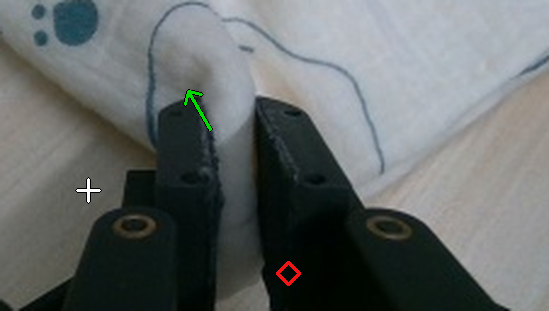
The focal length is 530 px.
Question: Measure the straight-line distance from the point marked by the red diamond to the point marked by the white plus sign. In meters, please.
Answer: 0.056

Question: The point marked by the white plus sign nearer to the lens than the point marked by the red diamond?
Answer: No

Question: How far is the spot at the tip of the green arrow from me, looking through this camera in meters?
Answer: 0.096

